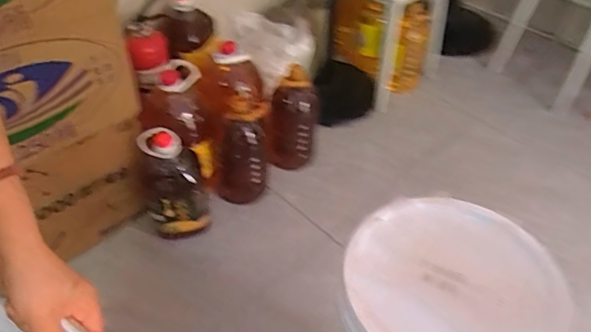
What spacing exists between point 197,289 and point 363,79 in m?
1.14

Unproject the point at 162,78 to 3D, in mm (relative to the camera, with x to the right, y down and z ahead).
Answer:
(-364, -241, 1327)

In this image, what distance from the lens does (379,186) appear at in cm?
163.6

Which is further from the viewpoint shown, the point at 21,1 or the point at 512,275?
the point at 21,1

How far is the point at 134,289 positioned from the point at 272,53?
2.983 feet

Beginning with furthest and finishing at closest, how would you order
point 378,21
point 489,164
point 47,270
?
point 378,21 → point 489,164 → point 47,270

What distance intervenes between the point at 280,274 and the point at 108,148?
58.6cm

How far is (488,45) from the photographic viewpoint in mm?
2454

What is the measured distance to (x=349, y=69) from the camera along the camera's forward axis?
6.740 feet

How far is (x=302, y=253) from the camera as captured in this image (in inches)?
55.98

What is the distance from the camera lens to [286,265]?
1388mm

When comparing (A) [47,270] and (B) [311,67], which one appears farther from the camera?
(B) [311,67]

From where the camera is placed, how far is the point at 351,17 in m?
2.03

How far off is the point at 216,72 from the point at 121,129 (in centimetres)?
34.0

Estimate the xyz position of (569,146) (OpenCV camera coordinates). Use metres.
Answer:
(1.011, -0.073, 1.789)

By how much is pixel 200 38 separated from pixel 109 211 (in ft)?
1.92

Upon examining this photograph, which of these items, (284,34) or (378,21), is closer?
(284,34)

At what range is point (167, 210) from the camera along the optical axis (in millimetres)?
1321

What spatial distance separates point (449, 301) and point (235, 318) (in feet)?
2.62

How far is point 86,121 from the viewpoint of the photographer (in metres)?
1.11

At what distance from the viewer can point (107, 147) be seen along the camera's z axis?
1308mm

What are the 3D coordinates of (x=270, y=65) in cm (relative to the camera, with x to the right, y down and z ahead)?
(-8.8, -35.6, 171.6)

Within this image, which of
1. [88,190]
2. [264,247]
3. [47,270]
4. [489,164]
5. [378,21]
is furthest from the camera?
[378,21]
